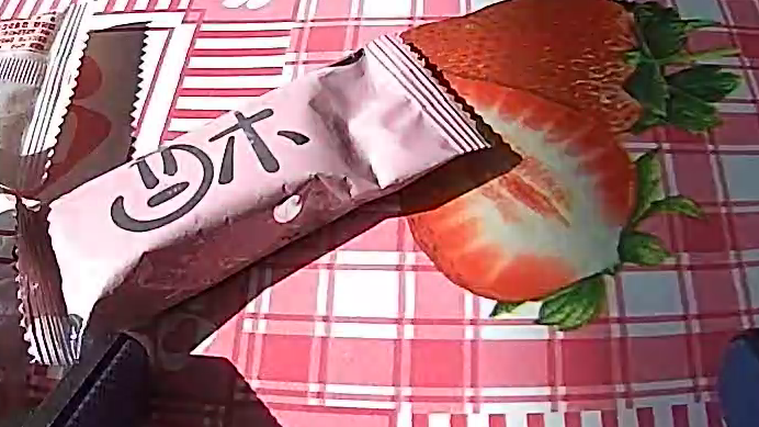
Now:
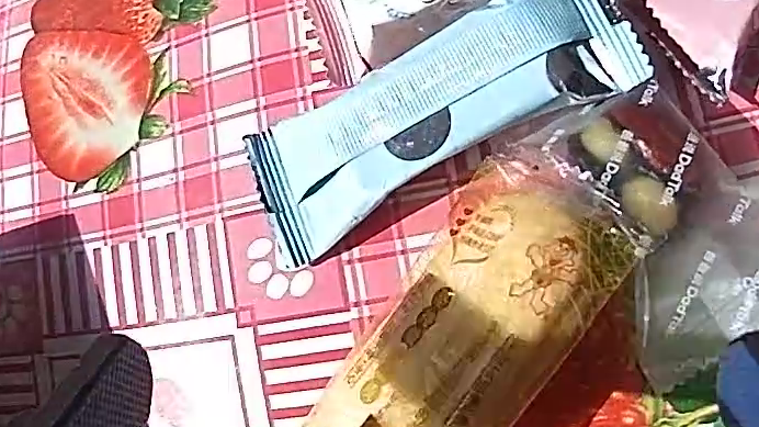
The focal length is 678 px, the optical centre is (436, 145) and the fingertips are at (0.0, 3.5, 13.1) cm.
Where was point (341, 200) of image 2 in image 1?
out of view
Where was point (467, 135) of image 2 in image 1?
out of view
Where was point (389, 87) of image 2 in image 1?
out of view
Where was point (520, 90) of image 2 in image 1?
out of view
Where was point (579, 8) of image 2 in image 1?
out of view
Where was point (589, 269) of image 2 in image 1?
out of view
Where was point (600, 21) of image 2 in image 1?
out of view
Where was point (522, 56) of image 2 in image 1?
out of view
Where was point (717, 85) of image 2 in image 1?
[78, 341]
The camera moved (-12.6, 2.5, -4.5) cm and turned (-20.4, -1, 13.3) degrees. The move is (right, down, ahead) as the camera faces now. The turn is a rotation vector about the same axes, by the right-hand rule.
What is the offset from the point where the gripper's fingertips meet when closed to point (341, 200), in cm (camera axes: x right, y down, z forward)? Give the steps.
Same point in image 1: out of view, so can't triangulate
Estimated depth ≈ 16.1 cm
Right of the camera = (x - centre x) * depth / focal length = (341 - 436) * 16.1 / 678 = -2.3 cm
Down from the camera = (y - centre y) * depth / focal length = (200 - 145) * 16.1 / 678 = 1.3 cm
From the fingertips = (right, down, depth) - fingertips = (-2.3, 1.3, 16.1) - (0.0, 3.5, 13.1) = (-2.3, -2.2, 3.0) cm
Between the fingers? no
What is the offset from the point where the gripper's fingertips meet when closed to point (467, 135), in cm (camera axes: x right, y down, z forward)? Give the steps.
Same point in image 1: out of view, so can't triangulate
Estimated depth ≈ 15.4 cm
Right of the camera = (x - centre x) * depth / focal length = (467 - 436) * 15.4 / 678 = 0.7 cm
Down from the camera = (y - centre y) * depth / focal length = (135 - 145) * 15.4 / 678 = -0.2 cm
From the fingertips = (right, down, depth) - fingertips = (0.7, -0.2, 15.4) - (0.0, 3.5, 13.1) = (0.7, -3.7, 2.3) cm
Between the fingers? no
